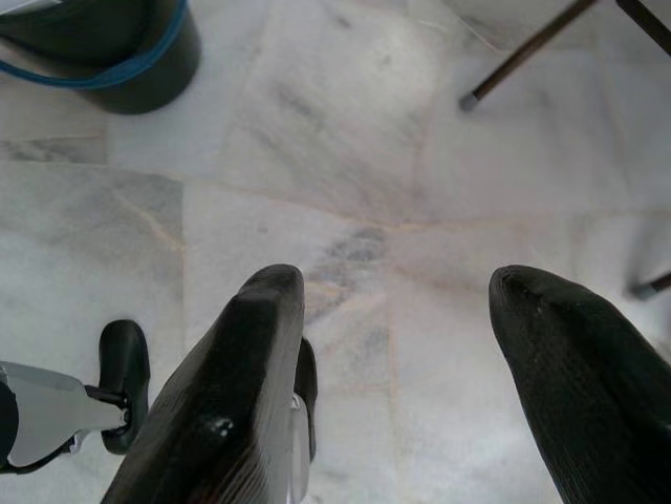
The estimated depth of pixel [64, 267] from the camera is 694 millimeters.
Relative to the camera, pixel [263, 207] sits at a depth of 710 millimeters.
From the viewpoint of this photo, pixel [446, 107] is 750 millimeters away.
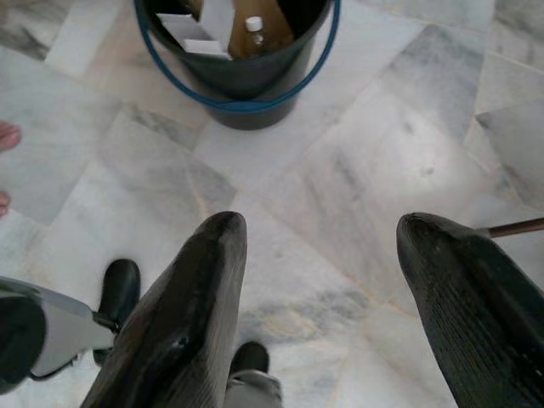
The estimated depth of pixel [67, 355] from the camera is 435 millimeters.
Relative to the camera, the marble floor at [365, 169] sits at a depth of 748 millimeters.
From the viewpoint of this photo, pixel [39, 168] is 752 millimeters away.
